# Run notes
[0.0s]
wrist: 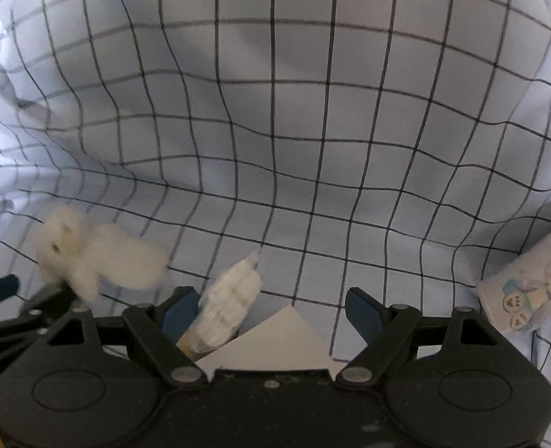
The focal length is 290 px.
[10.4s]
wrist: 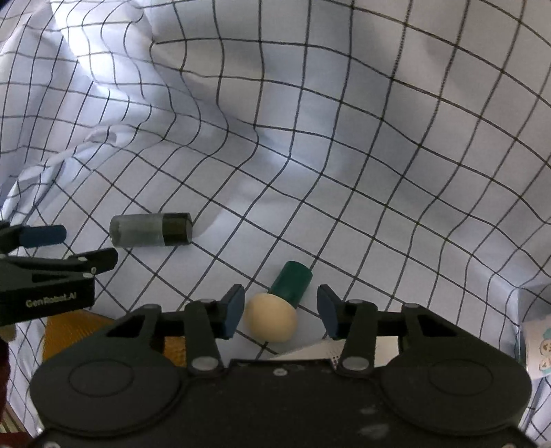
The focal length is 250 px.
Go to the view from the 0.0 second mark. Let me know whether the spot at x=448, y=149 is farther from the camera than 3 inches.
yes
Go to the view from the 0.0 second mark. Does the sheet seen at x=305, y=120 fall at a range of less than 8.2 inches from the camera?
yes
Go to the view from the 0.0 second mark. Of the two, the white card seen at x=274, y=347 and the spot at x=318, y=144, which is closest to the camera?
white card seen at x=274, y=347
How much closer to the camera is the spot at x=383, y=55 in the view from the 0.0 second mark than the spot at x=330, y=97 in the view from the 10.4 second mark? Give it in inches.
1.1
